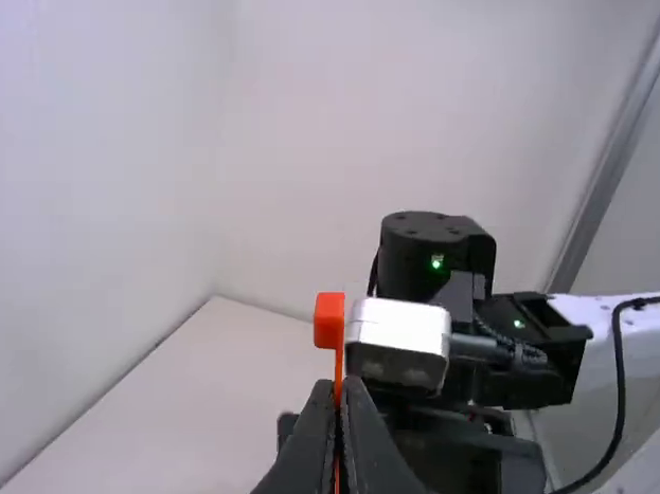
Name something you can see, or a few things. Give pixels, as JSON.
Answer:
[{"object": "tie", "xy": [330, 317]}]

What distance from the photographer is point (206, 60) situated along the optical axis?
2.679 ft

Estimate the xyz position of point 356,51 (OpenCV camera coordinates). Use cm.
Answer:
(5.3, -39.4, 83.2)

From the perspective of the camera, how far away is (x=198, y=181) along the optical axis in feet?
2.943

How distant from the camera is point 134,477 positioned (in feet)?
1.927

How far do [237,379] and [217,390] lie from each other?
0.050 m

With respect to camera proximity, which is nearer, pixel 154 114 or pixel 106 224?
pixel 106 224

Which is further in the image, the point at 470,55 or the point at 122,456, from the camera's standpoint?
the point at 470,55

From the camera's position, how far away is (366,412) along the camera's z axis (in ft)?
0.244

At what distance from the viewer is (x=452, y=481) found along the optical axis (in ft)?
0.630

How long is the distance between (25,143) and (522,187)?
83.6cm

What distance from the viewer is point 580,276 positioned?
85.1 centimetres

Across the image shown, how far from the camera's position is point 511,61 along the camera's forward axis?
776 mm

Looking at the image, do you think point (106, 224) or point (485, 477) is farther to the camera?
point (106, 224)

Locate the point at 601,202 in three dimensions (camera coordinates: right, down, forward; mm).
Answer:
(529, -87, 793)

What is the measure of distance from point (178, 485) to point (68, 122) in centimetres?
52.4

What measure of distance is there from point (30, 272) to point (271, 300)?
0.597m

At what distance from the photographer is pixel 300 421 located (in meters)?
0.071
